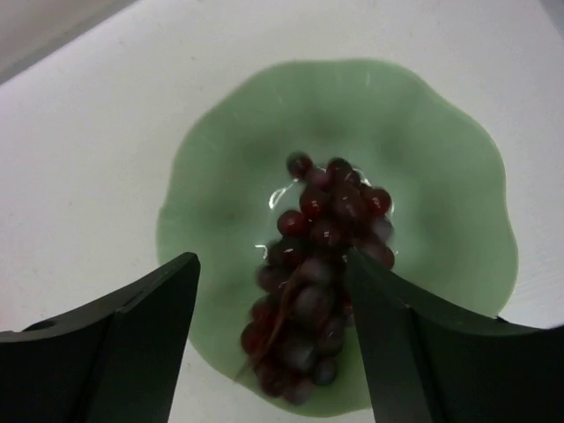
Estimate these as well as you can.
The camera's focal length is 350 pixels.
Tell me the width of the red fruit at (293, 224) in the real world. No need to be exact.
2 cm

